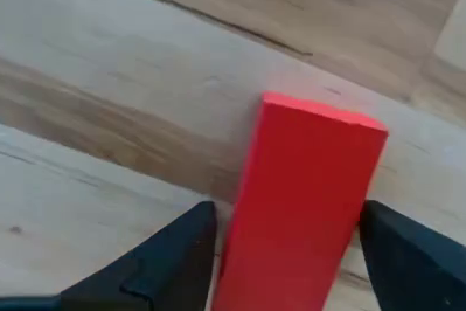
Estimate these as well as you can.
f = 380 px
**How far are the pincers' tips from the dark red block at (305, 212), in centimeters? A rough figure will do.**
2 cm.

